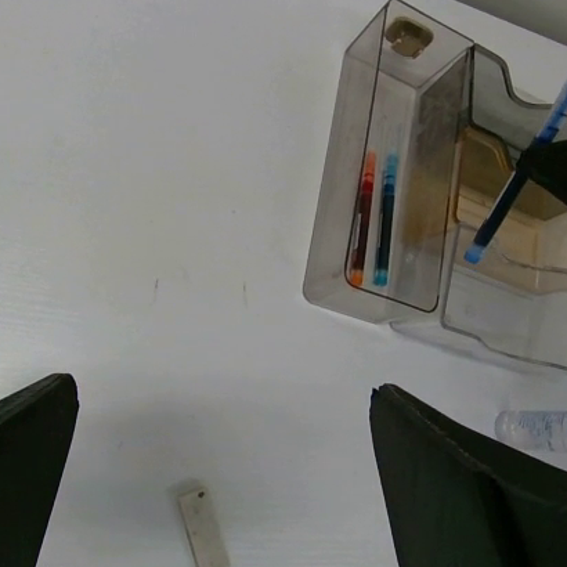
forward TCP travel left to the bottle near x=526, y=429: 13.4 cm
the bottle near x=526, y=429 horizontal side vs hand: right
